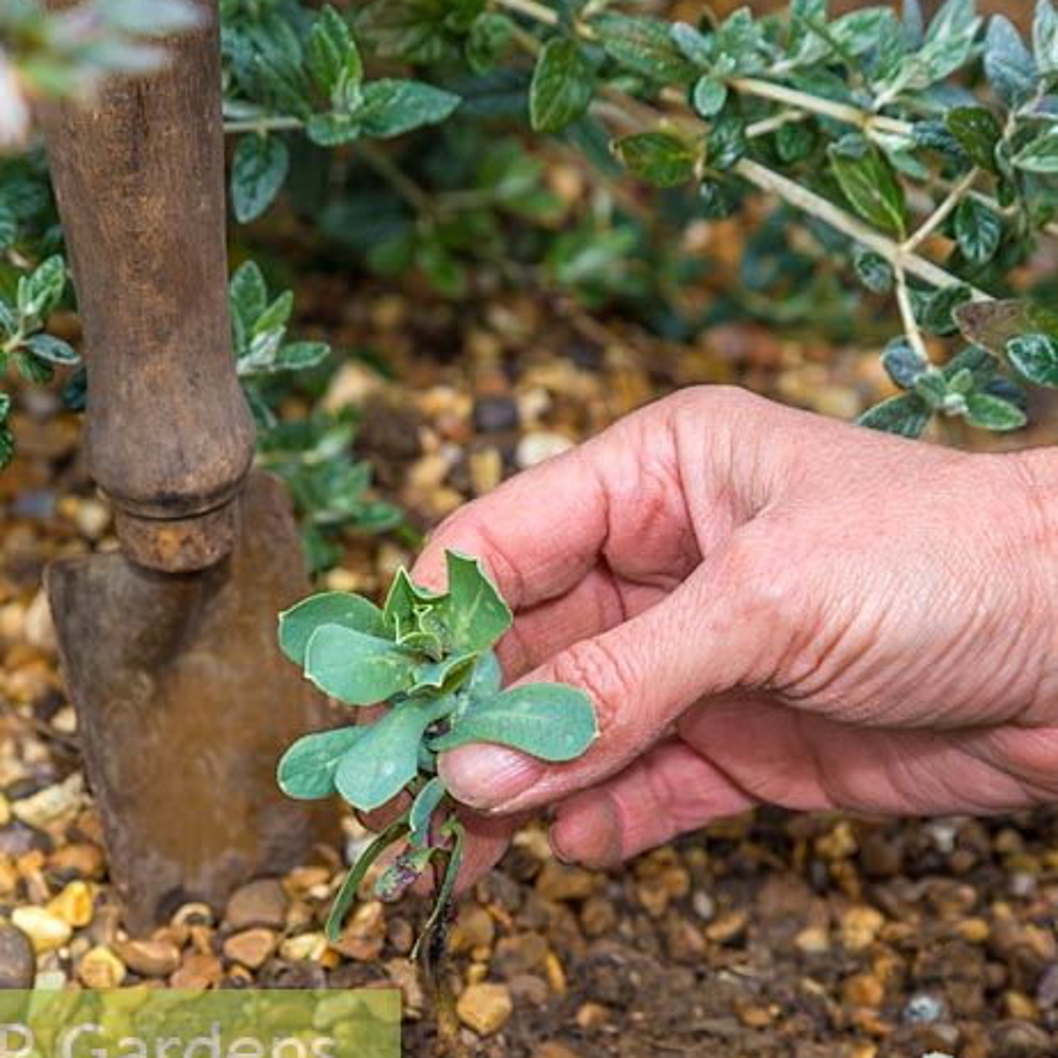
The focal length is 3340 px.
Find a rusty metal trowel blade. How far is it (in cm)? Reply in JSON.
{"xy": [188, 713], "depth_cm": 63.9}
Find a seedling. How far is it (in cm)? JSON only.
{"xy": [417, 720], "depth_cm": 54.1}
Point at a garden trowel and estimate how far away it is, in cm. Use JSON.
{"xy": [166, 445], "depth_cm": 58.8}
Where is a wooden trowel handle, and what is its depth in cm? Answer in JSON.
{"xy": [147, 220], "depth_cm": 56.5}
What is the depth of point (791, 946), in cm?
65.8
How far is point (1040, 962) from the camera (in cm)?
65.8
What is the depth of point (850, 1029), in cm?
64.1
